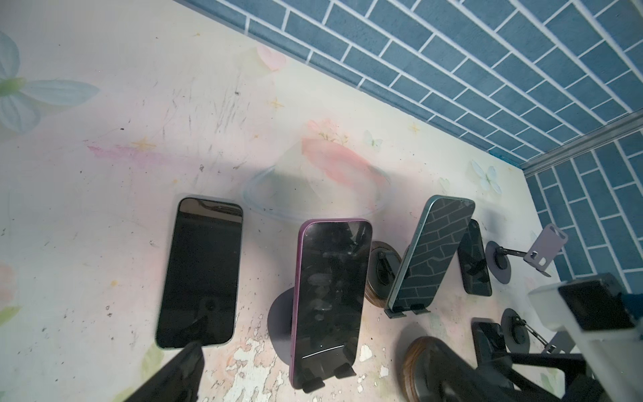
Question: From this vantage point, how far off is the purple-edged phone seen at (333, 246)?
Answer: Around 18.8 cm.

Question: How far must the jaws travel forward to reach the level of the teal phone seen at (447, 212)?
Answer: About 16.4 cm, forward only.

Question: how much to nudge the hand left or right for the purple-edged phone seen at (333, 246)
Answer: Estimate: 1.9 cm to the right.

